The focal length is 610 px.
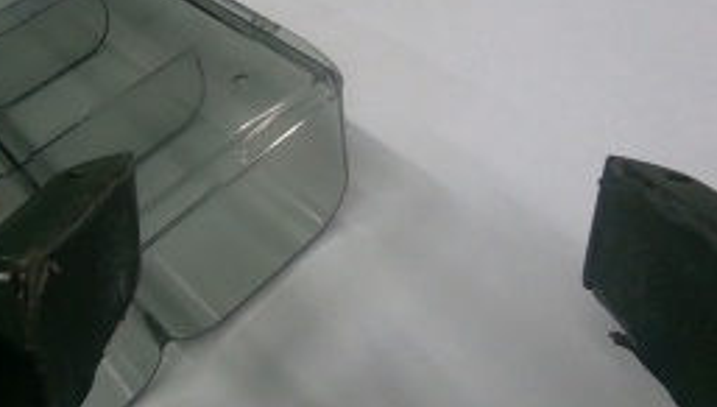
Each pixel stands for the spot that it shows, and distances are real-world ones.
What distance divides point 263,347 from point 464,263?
5.4cm

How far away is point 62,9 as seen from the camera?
194mm

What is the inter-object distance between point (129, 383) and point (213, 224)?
0.046m

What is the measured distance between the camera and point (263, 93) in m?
0.154

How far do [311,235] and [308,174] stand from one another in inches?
0.64

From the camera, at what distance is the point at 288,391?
0.457 feet

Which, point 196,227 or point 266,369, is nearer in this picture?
point 266,369

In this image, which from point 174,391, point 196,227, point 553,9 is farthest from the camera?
point 553,9

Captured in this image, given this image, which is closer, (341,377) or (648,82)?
(341,377)

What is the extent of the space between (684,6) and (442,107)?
9.5 centimetres

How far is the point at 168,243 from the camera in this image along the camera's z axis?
0.162 m

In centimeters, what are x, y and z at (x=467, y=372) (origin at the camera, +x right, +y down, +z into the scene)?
(2.4, 3.7, 14.1)

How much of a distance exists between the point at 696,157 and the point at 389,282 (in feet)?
0.301

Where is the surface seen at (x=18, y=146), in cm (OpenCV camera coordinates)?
(-11.1, -1.8, 18.7)

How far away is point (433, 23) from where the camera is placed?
0.702 ft

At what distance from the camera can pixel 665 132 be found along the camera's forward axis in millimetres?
178

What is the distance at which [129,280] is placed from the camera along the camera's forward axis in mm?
87

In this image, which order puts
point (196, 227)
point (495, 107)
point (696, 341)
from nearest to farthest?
point (696, 341)
point (196, 227)
point (495, 107)

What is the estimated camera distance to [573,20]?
0.688 ft

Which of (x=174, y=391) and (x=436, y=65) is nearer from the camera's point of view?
(x=174, y=391)

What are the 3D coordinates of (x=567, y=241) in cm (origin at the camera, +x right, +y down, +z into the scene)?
(5.2, 0.9, 15.9)

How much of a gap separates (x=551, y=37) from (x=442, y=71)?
1.55 inches

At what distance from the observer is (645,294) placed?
3.47 inches
